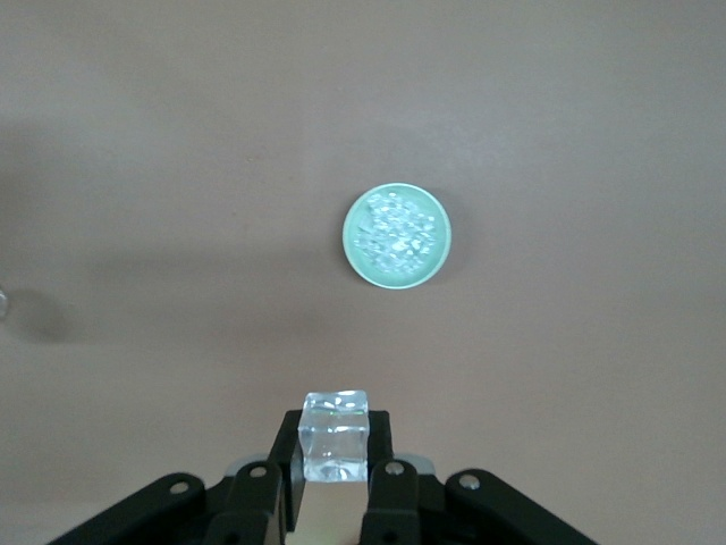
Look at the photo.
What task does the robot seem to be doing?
Moving an object, perhaps to the dish

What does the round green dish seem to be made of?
The round green dish looks like it is made of plastic.

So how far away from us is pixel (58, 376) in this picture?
About 0.657 metres.

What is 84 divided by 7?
84 divided by 7 is 12.

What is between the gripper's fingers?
A clear, ice-like cube

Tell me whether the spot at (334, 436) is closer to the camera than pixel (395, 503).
No

